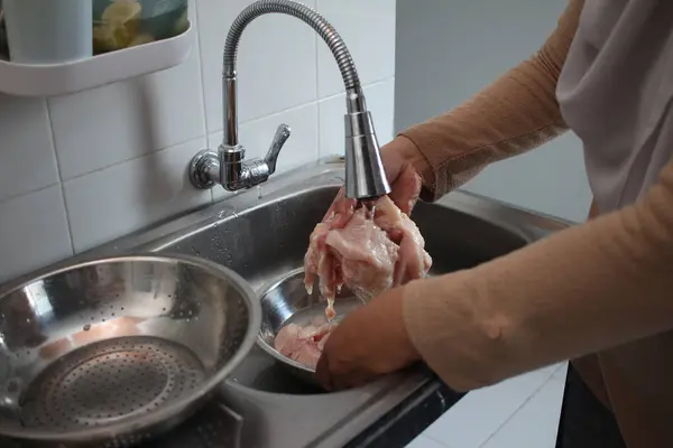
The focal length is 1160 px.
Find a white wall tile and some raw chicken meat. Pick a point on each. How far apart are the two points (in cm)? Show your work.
White wall tile: pixel (128, 119), depth ≈ 133.4 cm
Raw chicken meat: pixel (363, 250), depth ≈ 124.4 cm
Gap in the image plane ≈ 30.8 cm
Depth gap = 133.4 - 124.4 = 9.0 cm
Total distance = √(gap in the image plane² + depth gap²) = √(30.8² + 9.0²) = 32.1 cm
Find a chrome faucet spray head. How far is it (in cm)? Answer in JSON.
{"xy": [362, 151], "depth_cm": 116.9}
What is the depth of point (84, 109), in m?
1.288
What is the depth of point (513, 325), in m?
0.995
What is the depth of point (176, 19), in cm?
123.9
